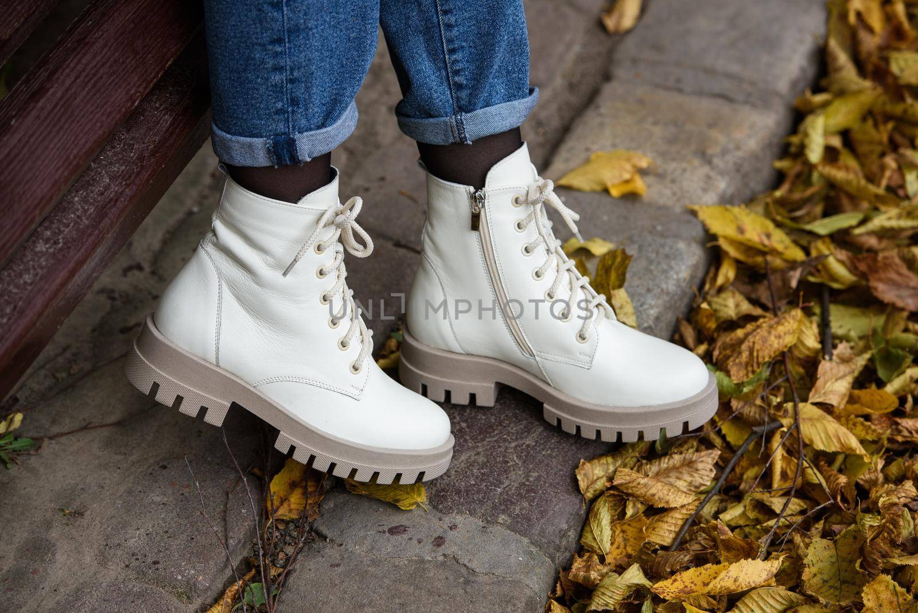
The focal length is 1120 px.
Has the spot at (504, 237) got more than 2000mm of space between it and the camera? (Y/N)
N
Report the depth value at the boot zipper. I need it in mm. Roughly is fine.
967mm
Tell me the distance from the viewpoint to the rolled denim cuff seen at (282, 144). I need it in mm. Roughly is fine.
826mm
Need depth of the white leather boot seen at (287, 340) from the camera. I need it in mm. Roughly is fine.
921mm
